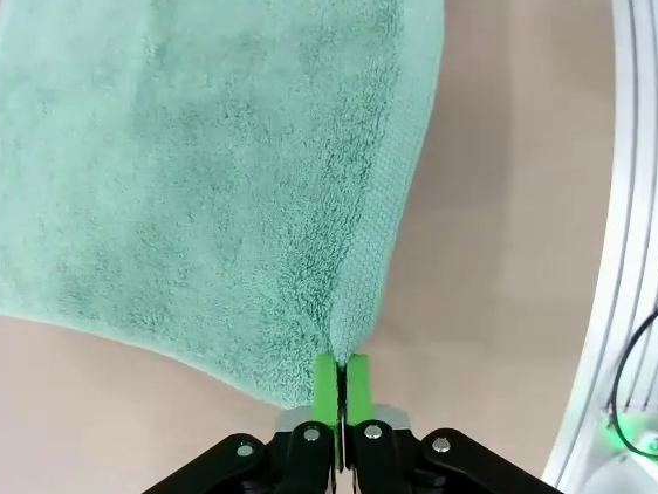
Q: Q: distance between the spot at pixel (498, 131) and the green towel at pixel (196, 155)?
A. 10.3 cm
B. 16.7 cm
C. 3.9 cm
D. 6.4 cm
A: B.
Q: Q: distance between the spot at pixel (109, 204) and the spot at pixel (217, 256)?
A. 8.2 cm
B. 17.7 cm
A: A.
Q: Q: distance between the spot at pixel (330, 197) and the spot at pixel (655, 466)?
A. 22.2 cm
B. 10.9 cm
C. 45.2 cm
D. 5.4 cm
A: C.
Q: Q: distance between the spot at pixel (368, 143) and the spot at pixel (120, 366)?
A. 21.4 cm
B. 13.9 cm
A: A.
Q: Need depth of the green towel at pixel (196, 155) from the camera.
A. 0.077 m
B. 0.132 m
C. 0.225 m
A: C.
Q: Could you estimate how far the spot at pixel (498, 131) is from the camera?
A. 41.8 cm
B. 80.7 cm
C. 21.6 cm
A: C.
